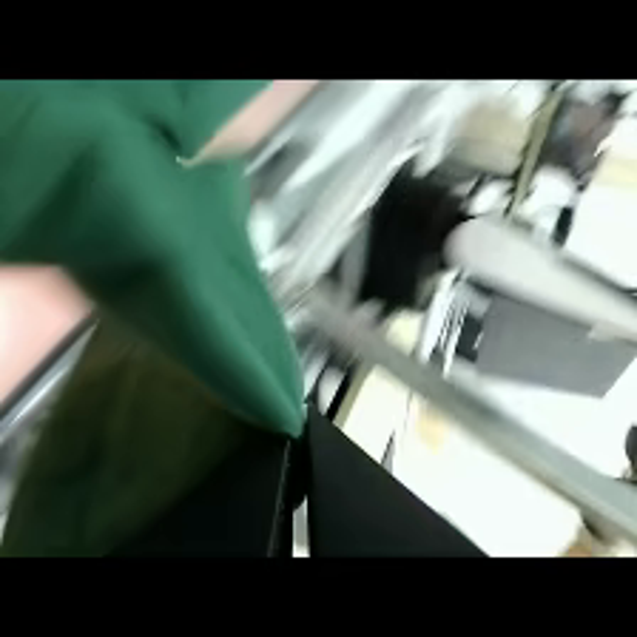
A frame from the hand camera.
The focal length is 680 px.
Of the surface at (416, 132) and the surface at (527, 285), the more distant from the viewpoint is the surface at (416, 132).
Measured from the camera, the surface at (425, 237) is 25.5 in away.
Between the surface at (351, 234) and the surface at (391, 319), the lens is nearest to the surface at (351, 234).
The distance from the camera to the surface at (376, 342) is 20.2 in.
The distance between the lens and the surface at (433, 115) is 28.7 in.
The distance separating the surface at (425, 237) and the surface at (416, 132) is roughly 4.9 in.
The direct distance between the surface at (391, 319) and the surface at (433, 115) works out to 9.8 in.
